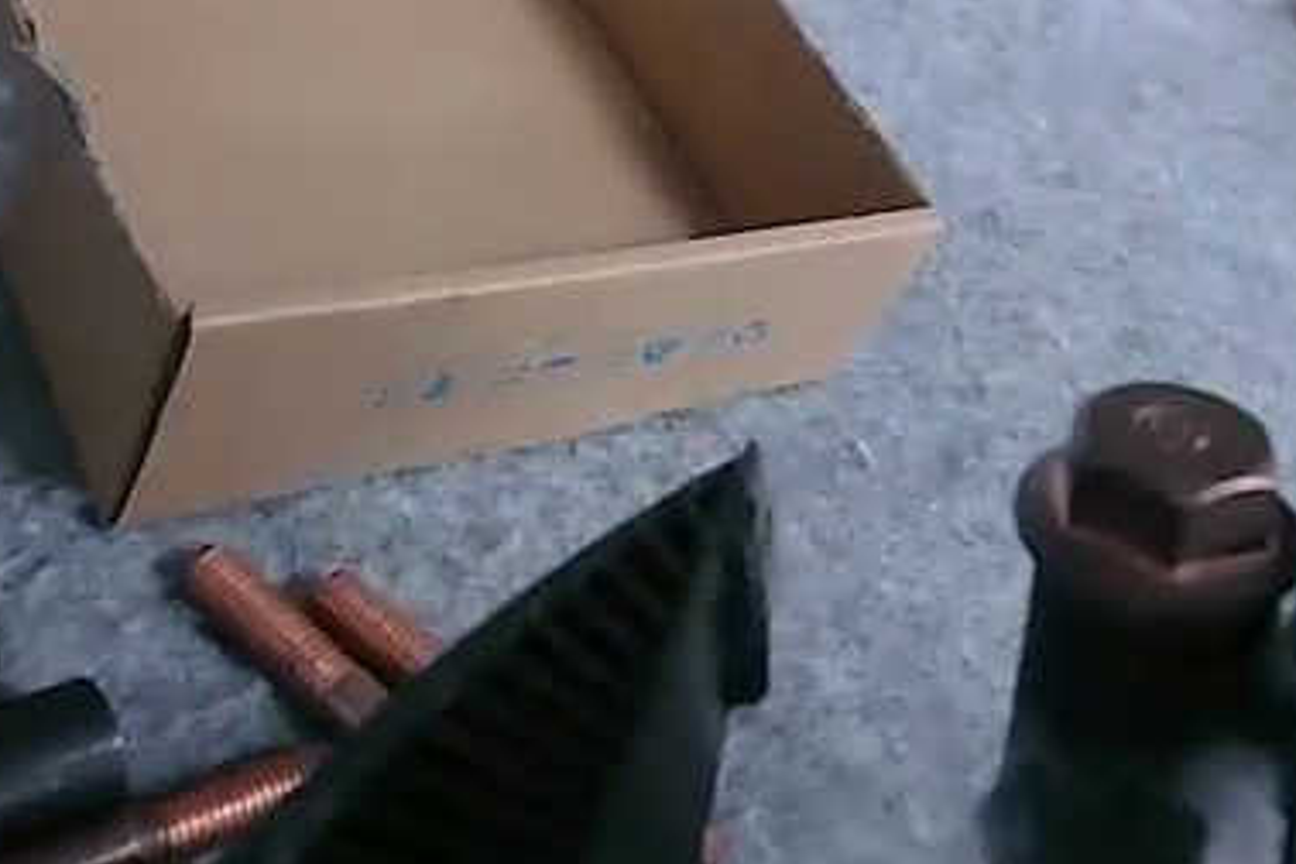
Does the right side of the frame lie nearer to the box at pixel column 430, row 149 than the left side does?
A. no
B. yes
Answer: A
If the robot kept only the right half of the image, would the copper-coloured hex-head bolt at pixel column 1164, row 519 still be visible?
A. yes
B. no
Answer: A
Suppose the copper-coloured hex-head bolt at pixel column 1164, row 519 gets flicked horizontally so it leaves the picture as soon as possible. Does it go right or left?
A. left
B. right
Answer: B
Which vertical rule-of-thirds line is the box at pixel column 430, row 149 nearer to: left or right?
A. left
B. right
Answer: A
